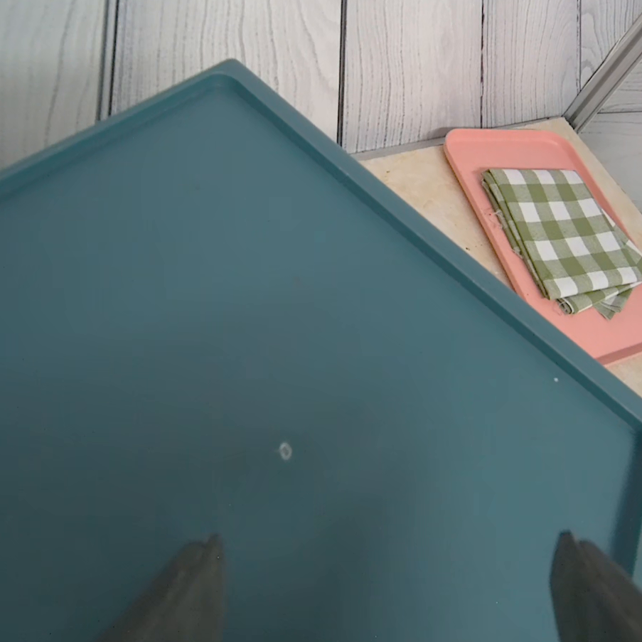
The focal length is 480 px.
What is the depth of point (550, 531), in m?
0.138
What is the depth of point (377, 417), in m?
0.139
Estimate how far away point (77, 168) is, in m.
0.147
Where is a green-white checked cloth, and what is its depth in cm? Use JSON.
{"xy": [584, 261], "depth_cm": 53.0}
